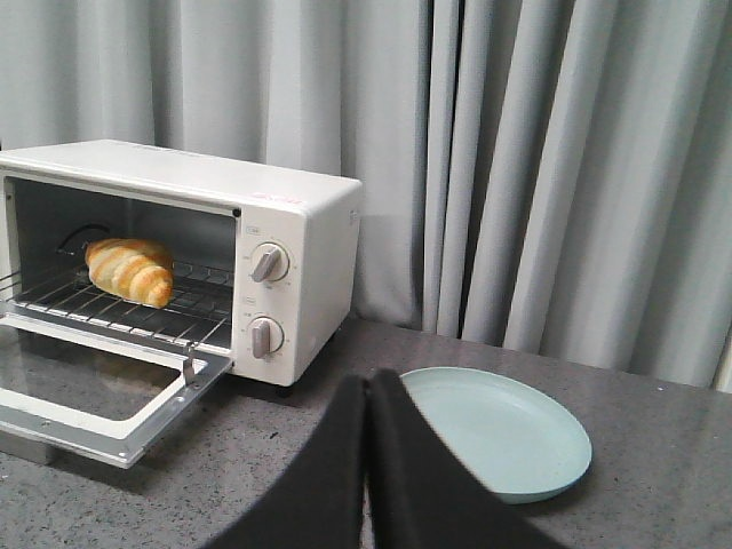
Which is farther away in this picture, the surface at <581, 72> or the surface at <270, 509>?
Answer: The surface at <581, 72>.
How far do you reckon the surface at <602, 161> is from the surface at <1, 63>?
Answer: 82.7 cm.
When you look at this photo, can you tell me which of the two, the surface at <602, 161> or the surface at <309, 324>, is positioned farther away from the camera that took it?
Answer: The surface at <602, 161>.
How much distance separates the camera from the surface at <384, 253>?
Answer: 81.1 cm.
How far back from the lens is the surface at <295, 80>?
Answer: 71.9 cm.
